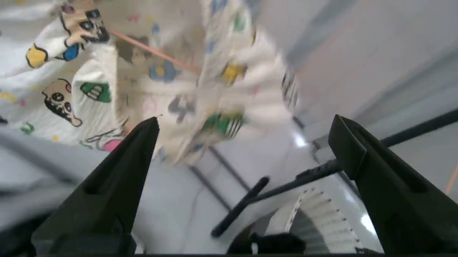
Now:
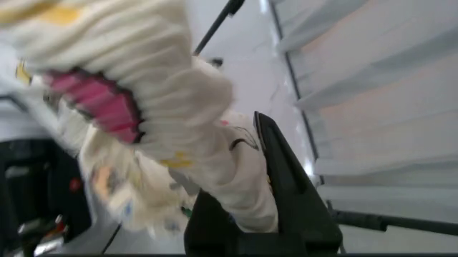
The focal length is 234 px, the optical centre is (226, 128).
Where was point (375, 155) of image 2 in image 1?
[351, 100]
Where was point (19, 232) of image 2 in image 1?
out of view
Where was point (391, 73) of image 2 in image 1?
[331, 23]
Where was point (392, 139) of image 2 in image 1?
[359, 80]
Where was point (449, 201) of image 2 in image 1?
[430, 111]
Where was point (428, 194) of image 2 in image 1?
[410, 113]
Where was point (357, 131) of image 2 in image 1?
[326, 87]
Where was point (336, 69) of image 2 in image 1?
[283, 40]
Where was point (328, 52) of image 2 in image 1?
[269, 29]
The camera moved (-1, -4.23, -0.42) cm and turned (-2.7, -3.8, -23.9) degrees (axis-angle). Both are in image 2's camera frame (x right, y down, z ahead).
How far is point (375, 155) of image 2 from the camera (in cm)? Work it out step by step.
Same point in image 1: (351, 100)
Lens distortion: small
With the camera's turn undone = (351, 100) rotated by (2.7, 3.8, 23.9) degrees = (375, 146)
Disparity in y = 146 - 155 = -9 px, too small to triangulate
Depth ≈ 114.2 cm
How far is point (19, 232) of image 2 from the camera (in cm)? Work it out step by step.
Same point in image 1: out of view, so can't triangulate
Depth ≈ 62.8 cm
